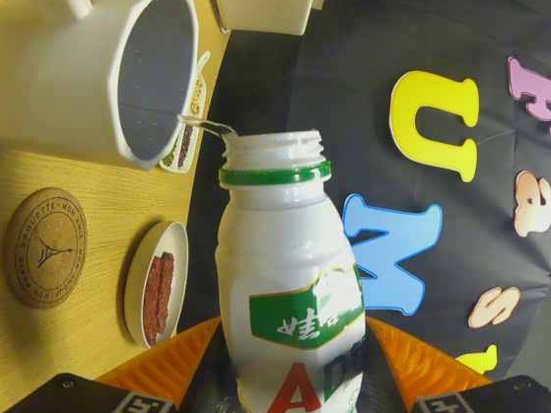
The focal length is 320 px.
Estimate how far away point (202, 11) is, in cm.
38.9
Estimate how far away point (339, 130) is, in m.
0.698
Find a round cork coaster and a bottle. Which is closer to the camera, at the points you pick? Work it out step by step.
Round cork coaster: pixel (47, 234), depth ~ 16.3 cm
Bottle: pixel (293, 309), depth ~ 9.8 cm
Compare the depths: 9.8 < 16.3
Answer: bottle
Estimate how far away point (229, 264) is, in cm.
10.5
